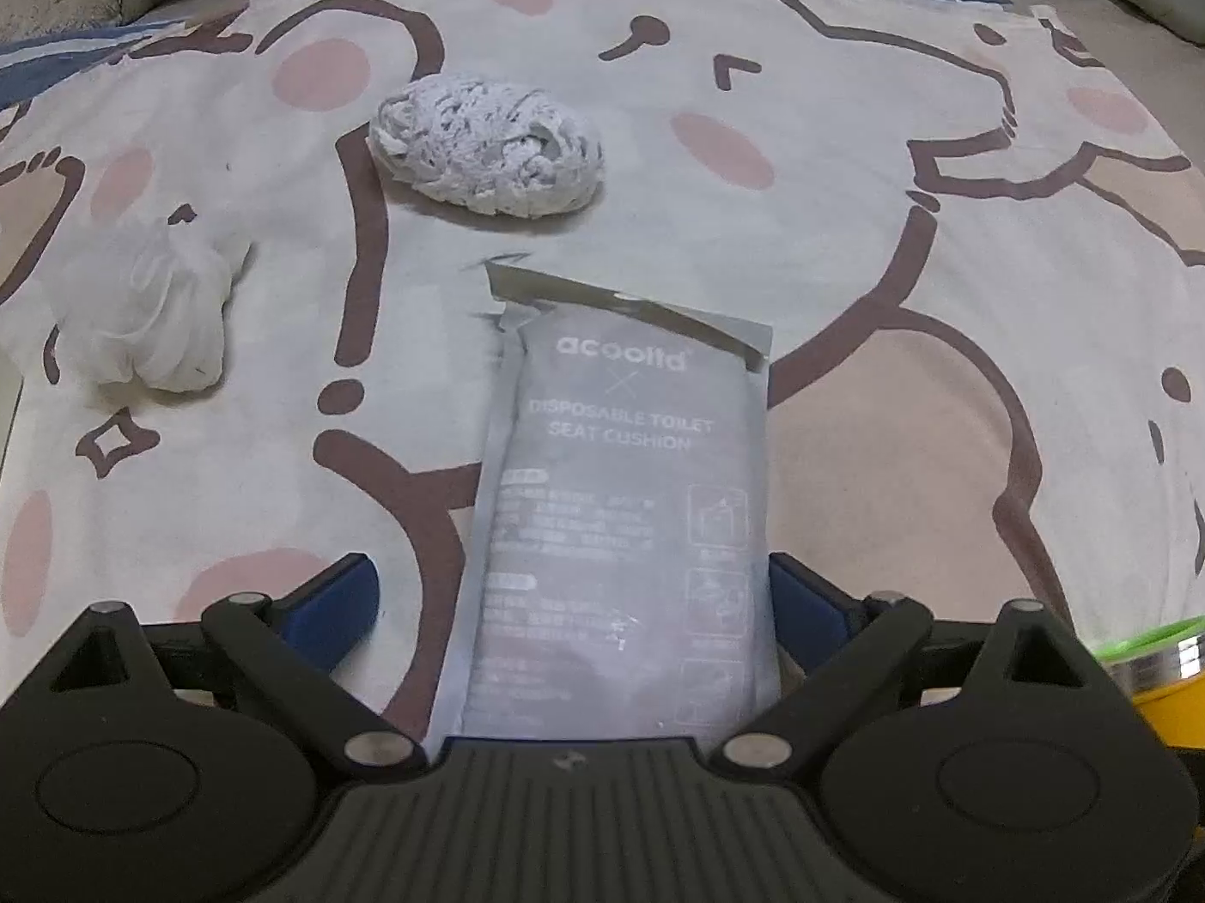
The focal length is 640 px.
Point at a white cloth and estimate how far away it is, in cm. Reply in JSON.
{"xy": [481, 145], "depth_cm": 18.9}
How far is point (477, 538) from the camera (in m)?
0.153
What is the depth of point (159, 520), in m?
0.154
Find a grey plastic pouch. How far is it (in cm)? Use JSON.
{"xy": [614, 590], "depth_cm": 13.1}
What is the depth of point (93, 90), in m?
0.249
